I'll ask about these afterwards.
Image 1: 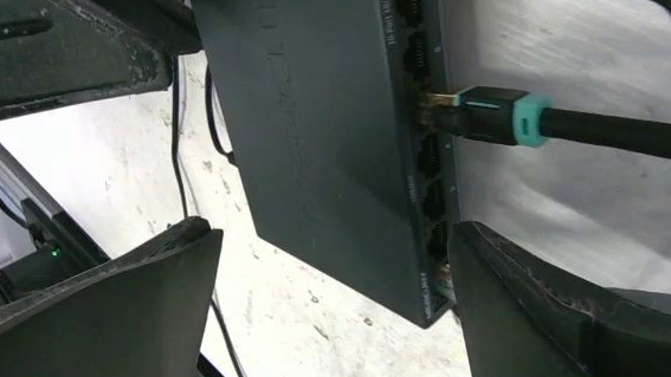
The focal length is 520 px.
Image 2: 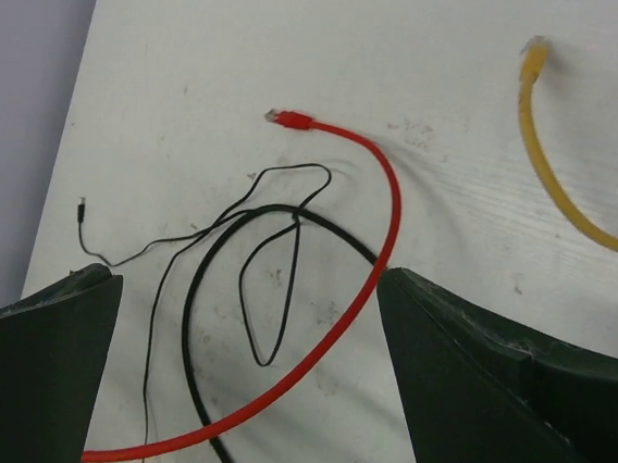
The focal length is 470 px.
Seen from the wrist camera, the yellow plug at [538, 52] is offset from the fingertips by 6.6 inches to the right.
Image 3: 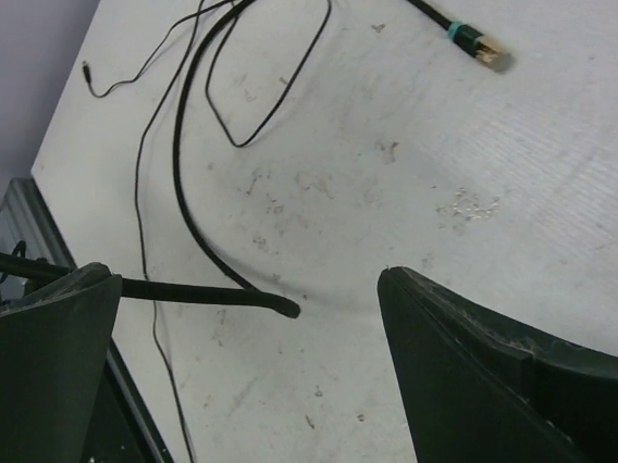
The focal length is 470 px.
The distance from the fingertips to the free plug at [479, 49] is 9.4 inches.
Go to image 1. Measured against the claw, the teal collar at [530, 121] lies right.
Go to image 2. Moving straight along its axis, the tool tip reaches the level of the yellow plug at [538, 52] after 6.5 inches.
